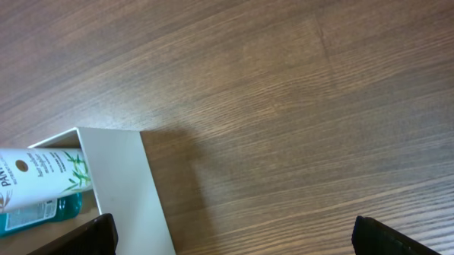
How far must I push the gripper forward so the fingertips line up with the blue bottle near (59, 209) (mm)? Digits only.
174
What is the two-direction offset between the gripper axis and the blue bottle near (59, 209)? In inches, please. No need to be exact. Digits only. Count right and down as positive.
[-9, 6]
